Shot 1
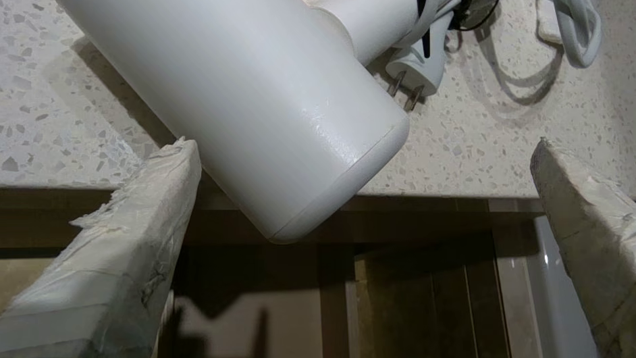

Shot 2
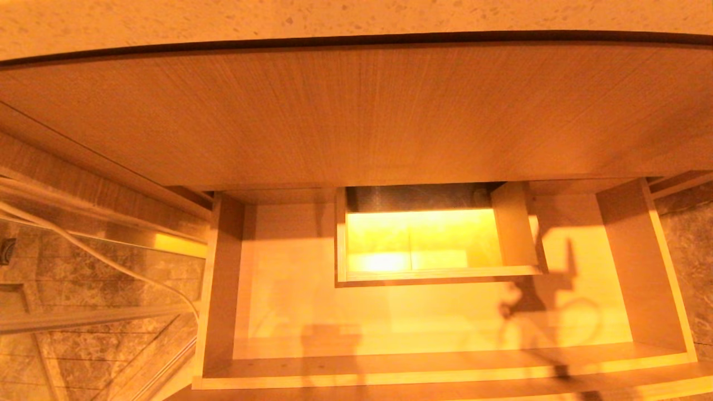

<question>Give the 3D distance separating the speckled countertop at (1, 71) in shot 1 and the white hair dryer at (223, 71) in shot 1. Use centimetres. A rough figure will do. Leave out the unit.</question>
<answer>10</answer>
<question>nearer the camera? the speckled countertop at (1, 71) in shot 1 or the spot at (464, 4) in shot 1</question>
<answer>speckled countertop at (1, 71) in shot 1</answer>
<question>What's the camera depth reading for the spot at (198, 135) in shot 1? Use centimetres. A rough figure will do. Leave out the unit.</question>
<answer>14</answer>
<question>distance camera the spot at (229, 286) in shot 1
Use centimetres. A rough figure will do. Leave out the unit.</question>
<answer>75</answer>
